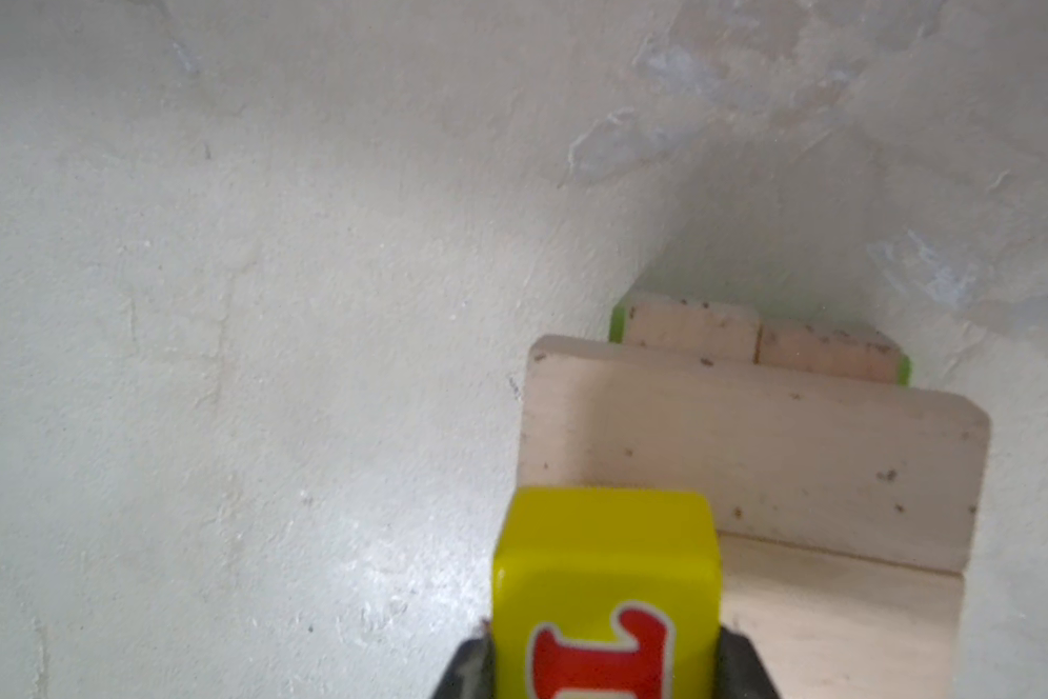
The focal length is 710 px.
If one sentence says the top tan plank seen at (827, 462) is not left of centre and another says the top tan plank seen at (827, 462) is not right of centre, which sentence is correct, the second or the first? -> The first
Which of the top tan plank seen at (827, 462) or the yellow cube seen at (603, 554) would come nearer the other if slid rightward in the camera's view? -> The yellow cube
